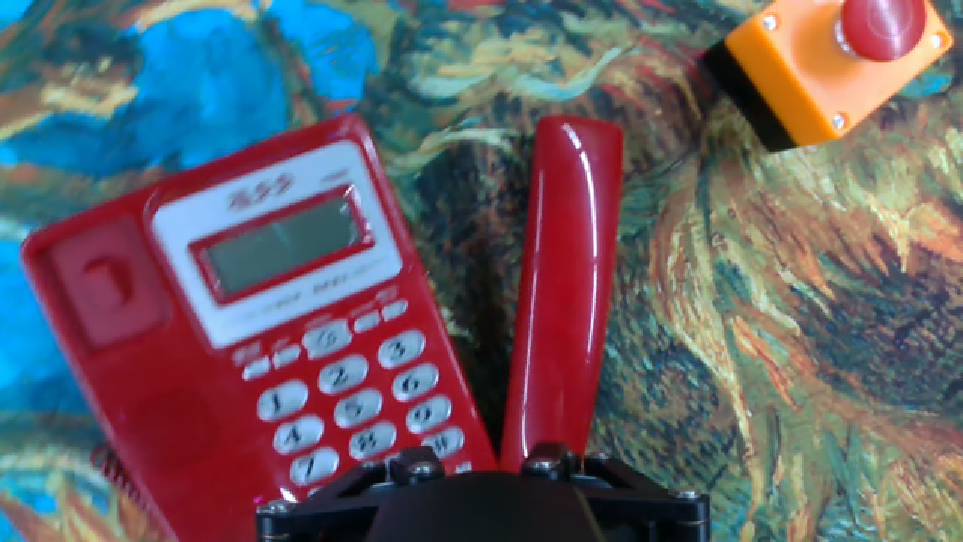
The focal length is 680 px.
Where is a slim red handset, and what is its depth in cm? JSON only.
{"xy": [577, 164], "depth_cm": 34.3}
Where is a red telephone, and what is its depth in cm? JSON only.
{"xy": [232, 288], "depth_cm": 30.8}
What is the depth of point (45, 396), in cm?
35.5
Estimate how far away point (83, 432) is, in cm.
35.8
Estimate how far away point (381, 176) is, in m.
0.316
